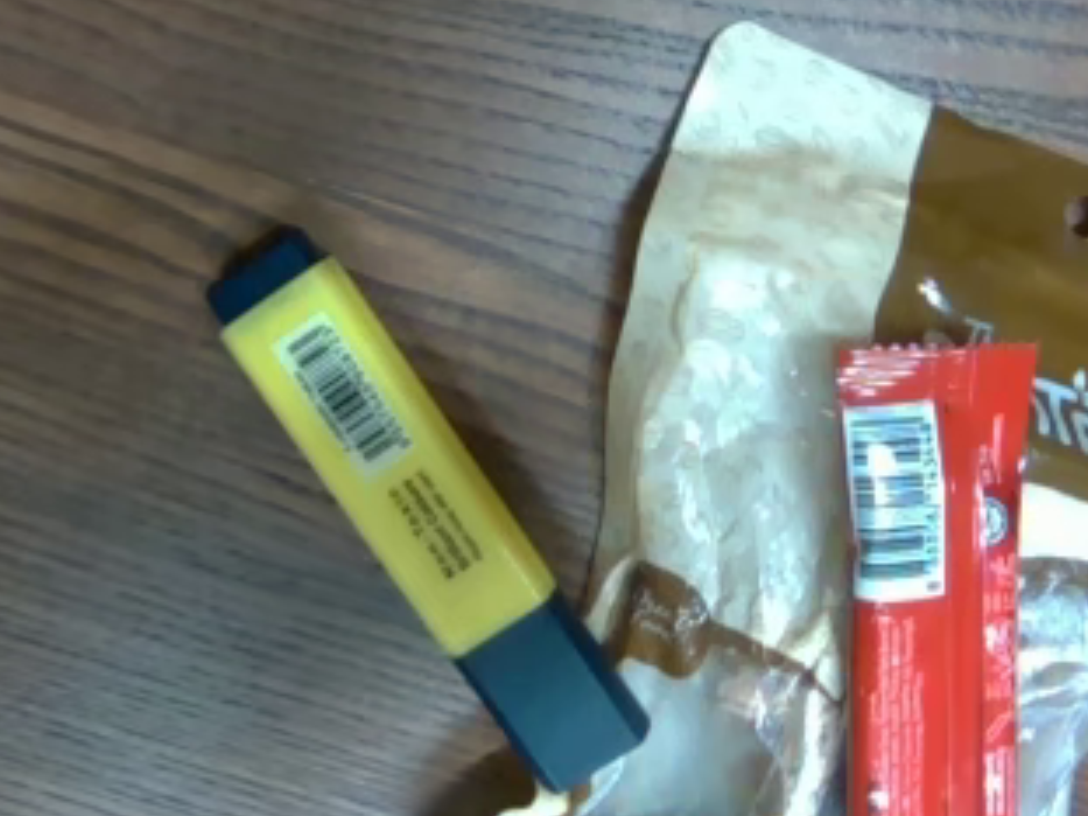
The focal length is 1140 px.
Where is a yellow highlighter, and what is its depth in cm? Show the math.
Position in the image: (302, 330)
Edges: (251, 257), (600, 769)
Apparent span = sqrt((600 - 251)**2 + (769 - 257)**2) = 620 px
Physical span ~ 11.6 cm
Depth = focal length * physical span / apparent span = 1140 * 11.6 / 620 = 21.3 cm
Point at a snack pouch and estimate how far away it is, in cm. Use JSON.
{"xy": [862, 222], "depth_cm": 20.3}
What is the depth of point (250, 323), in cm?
20.5
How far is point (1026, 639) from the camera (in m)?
0.204
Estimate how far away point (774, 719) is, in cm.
20.4
